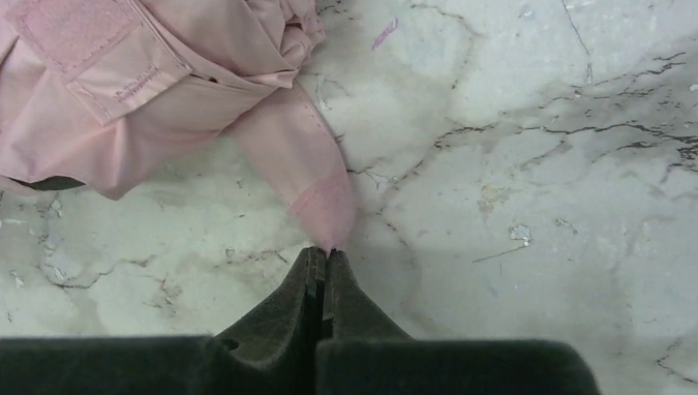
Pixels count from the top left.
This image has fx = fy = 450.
Q1. how much further back is pixel column 607, row 388 compared to pixel column 176, row 129
Answer in mm.
A1. I'd say 26 millimeters.

Q2. Tell me how far into the scene pixel column 653, row 18 sits, measured from the camera. Answer in mm.
A2. I'd estimate 126 millimeters.

Q3. how far away is pixel column 183, row 268 from the camera in this shot
Answer in mm.
A3. That's 174 millimeters.

